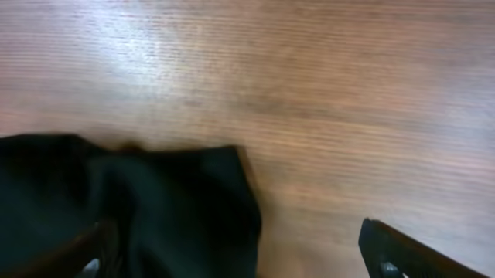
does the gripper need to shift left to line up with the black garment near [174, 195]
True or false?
True
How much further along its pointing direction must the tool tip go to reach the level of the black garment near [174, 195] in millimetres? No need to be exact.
~46 millimetres
